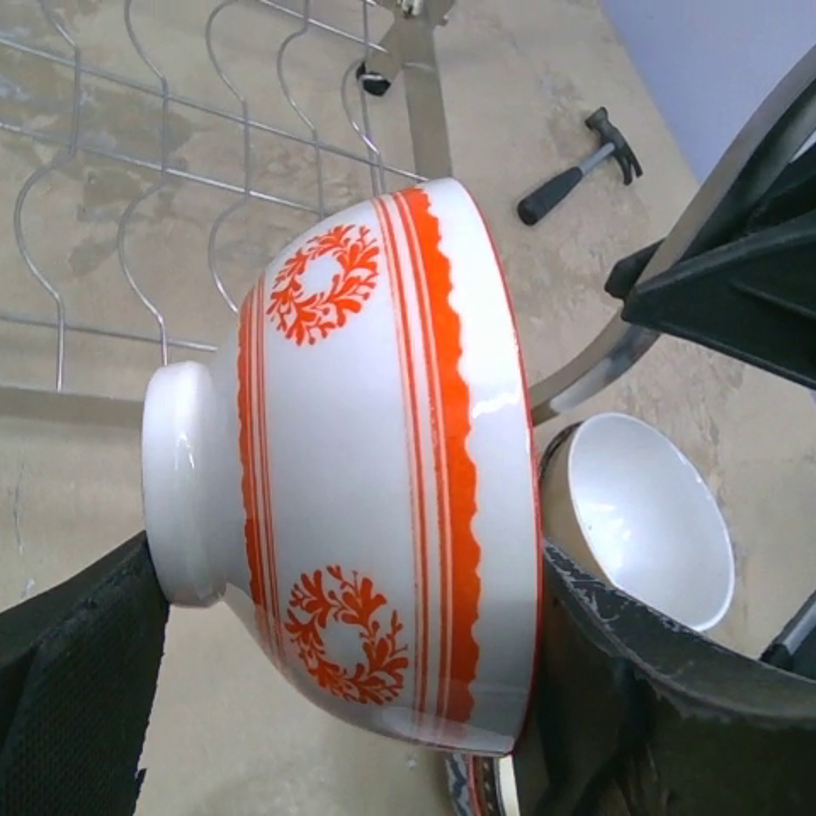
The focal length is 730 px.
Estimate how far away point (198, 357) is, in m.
0.345
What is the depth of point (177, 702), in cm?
29.0
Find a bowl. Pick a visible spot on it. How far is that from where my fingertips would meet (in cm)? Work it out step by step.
Where the fingertips would meet: at (346, 539), depth ≈ 14.8 cm
Bowl: at (340, 485), depth ≈ 10.2 cm
Ahead = object depth - fingertip depth = 10.2 - 14.8 = -4.6 cm
Right of the fingertips ≈ 0.2 cm
Down from the fingertips ≈ -1.5 cm
Distance = √(ahead² + right² + down²) = √((-4.6)² + 0.2² + (-1.5)²) = 4.8 cm
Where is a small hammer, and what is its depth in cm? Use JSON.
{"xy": [546, 196], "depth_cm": 52.0}
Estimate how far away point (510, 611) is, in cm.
10.1
